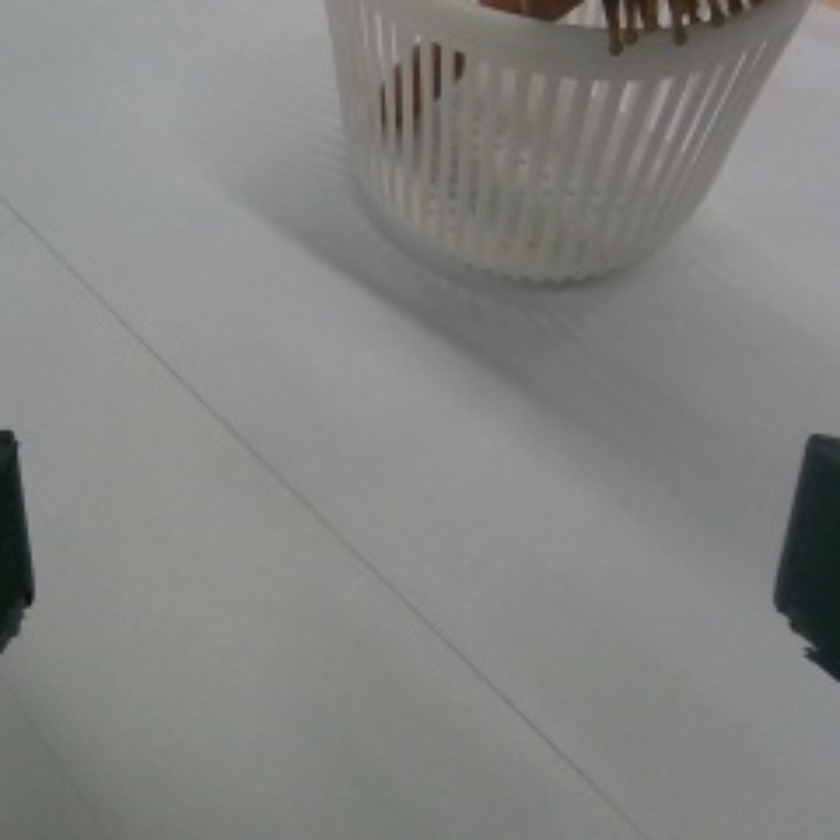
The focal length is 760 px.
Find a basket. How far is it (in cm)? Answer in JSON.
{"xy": [561, 148], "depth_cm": 19.9}
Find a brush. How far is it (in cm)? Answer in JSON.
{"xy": [432, 71], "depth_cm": 19.9}
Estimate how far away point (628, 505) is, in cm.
21.1
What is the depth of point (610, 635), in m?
0.193
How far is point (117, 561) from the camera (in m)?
0.216
